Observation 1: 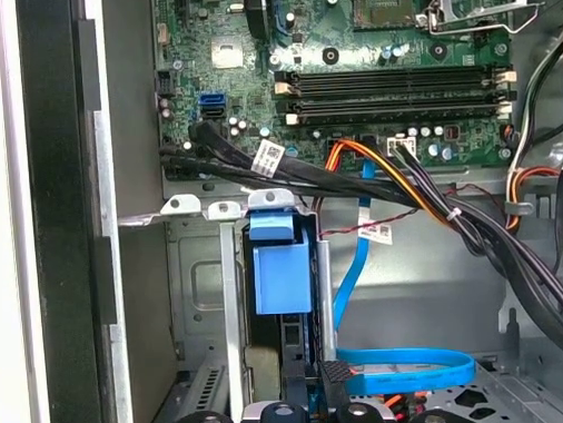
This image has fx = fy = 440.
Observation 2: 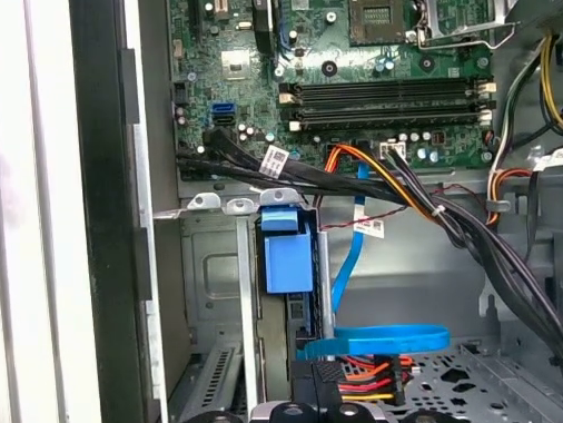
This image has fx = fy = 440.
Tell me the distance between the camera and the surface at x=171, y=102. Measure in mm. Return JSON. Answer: {"value_mm": 328}
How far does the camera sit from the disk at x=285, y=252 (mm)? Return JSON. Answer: {"value_mm": 202}
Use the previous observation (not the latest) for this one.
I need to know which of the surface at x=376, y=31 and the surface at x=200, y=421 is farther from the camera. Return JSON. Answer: {"value": "surface at x=376, y=31"}
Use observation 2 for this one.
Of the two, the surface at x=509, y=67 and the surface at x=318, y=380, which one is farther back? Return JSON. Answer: {"value": "surface at x=509, y=67"}
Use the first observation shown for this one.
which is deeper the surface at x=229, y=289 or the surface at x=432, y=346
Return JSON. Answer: {"value": "surface at x=432, y=346"}
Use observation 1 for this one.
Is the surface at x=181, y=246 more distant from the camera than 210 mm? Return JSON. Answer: {"value": true}
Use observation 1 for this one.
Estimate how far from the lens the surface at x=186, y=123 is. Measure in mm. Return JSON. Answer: {"value_mm": 303}
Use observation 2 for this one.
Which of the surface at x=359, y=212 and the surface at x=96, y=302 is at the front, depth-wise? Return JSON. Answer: {"value": "surface at x=96, y=302"}
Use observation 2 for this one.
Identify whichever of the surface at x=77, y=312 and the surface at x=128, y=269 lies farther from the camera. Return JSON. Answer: {"value": "surface at x=77, y=312"}
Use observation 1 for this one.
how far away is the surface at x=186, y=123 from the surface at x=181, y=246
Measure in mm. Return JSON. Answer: {"value_mm": 89}
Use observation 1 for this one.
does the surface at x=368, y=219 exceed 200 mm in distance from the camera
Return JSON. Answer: {"value": true}
